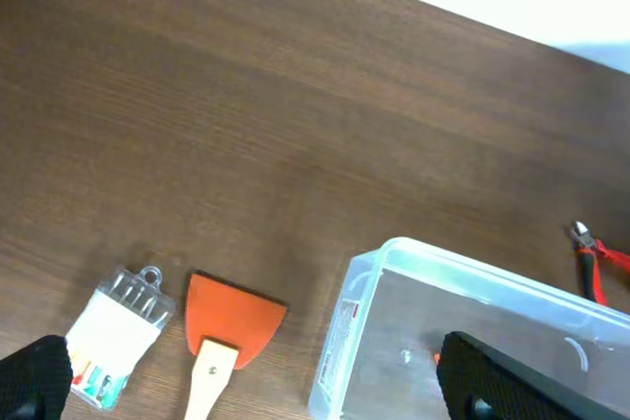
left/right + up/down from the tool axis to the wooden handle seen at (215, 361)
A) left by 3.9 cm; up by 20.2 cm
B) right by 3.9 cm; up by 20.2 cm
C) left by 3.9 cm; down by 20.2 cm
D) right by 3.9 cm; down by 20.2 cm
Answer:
C
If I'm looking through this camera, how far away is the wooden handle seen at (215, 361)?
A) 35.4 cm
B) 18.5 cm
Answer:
A
